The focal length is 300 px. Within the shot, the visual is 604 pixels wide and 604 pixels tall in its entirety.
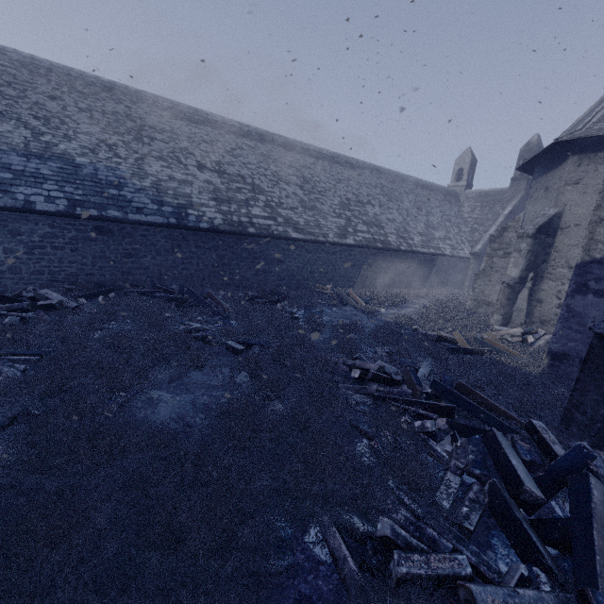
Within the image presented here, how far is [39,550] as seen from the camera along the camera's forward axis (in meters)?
2.45

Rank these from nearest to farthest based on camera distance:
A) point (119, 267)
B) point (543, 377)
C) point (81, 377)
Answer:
1. point (81, 377)
2. point (543, 377)
3. point (119, 267)

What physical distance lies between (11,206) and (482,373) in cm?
1381

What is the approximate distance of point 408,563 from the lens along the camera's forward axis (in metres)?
2.65

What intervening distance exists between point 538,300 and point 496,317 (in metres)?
1.58

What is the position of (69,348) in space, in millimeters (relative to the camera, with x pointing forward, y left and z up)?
(5957, 4589, -921)

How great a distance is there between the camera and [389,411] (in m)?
5.02

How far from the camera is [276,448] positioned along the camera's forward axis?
4.06 m

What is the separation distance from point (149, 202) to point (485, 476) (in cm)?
1257

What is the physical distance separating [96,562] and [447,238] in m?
24.7

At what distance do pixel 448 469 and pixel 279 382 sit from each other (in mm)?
3121

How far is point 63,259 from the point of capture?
9.99m

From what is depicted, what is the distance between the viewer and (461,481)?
4.02 m

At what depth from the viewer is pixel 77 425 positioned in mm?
3850

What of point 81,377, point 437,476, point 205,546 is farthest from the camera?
point 81,377

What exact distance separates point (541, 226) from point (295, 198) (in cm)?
1083

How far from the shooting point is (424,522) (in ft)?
10.8

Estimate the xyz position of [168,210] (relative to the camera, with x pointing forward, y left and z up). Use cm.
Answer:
(1158, 512, 349)

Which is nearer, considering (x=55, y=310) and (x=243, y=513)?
(x=243, y=513)

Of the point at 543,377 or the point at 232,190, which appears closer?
the point at 543,377

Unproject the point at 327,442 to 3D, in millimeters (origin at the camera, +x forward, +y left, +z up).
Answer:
(4059, -336, -1883)

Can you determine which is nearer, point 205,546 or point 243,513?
point 205,546

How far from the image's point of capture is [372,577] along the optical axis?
102 inches
